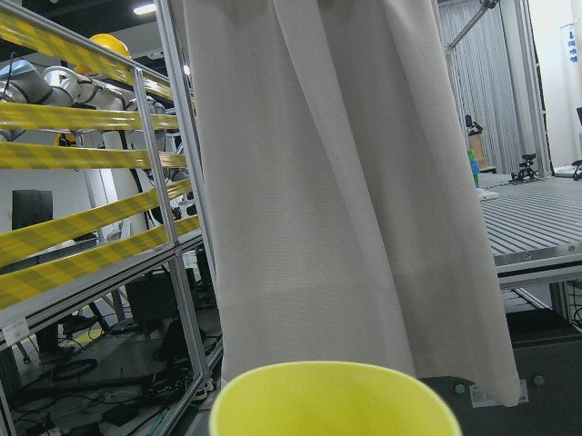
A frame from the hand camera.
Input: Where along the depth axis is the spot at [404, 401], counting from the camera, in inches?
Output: Maybe 6 in.
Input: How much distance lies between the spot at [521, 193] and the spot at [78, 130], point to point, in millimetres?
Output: Around 1635 mm, point to point.
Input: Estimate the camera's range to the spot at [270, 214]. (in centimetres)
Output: Roughly 85 cm.
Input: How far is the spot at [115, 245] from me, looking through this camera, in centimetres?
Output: Approximately 161 cm.
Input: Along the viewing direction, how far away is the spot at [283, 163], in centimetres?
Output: Approximately 84 cm.
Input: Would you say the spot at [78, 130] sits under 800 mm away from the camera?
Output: No.
